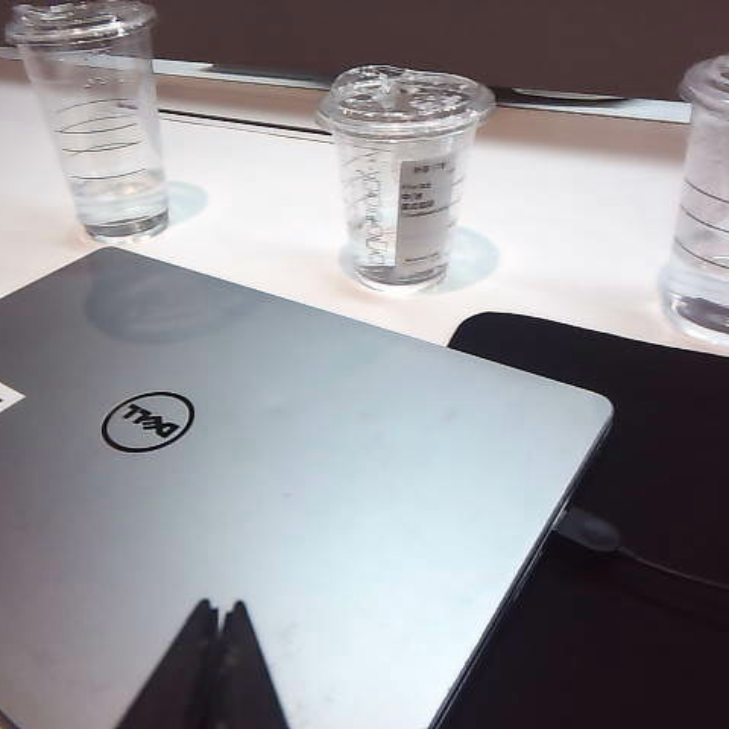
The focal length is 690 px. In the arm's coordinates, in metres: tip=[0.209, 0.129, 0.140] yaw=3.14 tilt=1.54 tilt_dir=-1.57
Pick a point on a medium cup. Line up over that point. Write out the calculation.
Medium cup: at (404, 125)
Where the gripper would land: below the picture
Error right in the picture ≈ 0.060 m
Error up in the picture ≈ 0.298 m
Picture right, in the arm's axes = (cos(yaw), sin(yaw)) = (cos(3.14), sin(3.14)) = (-1.000, 0.002)
Picture up, in the arm's axes = (-sin(yaw), cos(yaw)) = (-0.002, -1.000)
Move = error right × picture right + error up × picture up = 0.060 × (-1.000, 0.002) + 0.298 × (-0.002, -1.000) = (-0.061, -0.298) m
New position = tip + move = (0.209, 0.129) + (-0.061, -0.298) = (0.148, -0.169) m
Distance to move = √((-0.061)² + (-0.298)²) = 0.304 m
Already lined up (within 0.02 m)? 0.304 ≥ 0.02, so no
